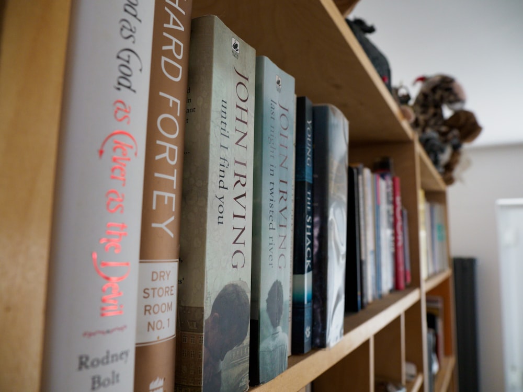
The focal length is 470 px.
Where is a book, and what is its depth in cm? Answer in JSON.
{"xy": [272, 220], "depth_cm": 28.9}
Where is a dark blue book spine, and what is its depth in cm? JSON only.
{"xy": [302, 230], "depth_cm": 32.6}
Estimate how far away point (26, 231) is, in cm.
19.8
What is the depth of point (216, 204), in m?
0.25
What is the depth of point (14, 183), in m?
0.20
